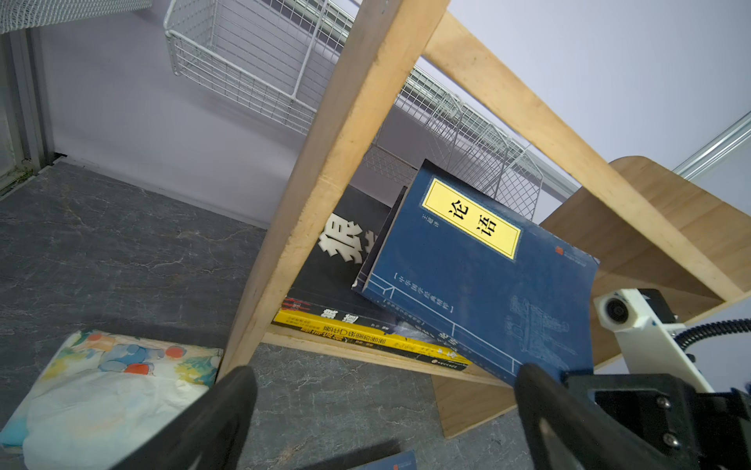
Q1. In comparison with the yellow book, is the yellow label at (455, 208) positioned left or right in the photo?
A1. Right.

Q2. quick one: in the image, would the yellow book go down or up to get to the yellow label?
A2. Up.

